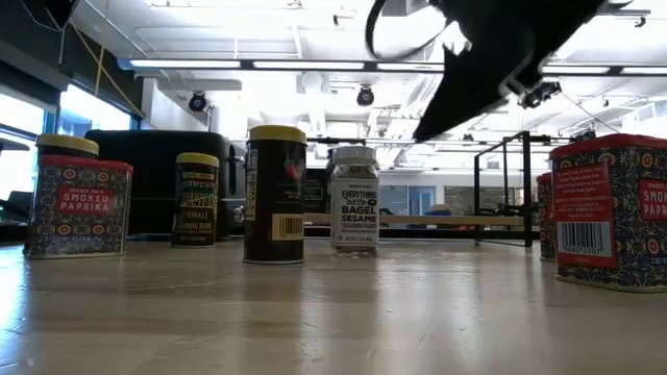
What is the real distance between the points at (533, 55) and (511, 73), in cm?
1.2
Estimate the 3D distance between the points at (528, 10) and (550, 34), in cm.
2.1
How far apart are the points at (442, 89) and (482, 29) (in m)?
0.086
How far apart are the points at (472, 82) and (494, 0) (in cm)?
8.4
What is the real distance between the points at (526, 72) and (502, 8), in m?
0.040
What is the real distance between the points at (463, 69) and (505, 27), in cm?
6.4
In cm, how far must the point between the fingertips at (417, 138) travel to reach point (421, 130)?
1.2
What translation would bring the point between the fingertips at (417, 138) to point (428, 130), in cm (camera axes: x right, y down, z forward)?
0.6, -0.4, -1.5
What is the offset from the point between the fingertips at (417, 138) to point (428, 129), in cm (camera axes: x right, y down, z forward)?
0.6, -0.5, -1.5
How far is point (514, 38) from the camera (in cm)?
16.6
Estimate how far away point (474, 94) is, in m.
0.248
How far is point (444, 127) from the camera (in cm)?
26.8
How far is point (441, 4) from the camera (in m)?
0.180
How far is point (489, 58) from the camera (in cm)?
17.3
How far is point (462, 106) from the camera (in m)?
0.254
